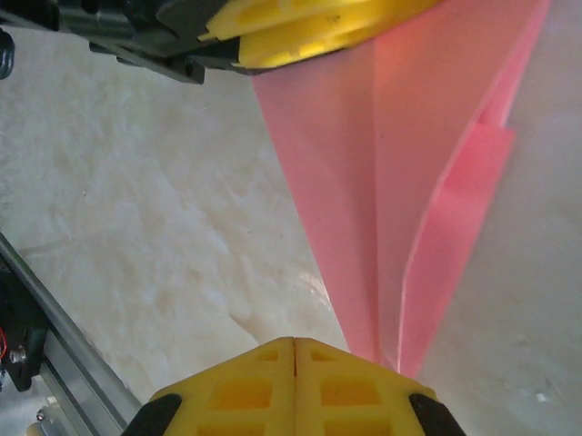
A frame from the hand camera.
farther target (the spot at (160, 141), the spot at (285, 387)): The spot at (160, 141)
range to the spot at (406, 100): 0.112 m
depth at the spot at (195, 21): 0.069 m
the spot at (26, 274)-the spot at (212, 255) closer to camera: The spot at (212, 255)
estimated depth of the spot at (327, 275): 0.130 m
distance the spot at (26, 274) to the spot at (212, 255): 0.229 m
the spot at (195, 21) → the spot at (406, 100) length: 0.070 m
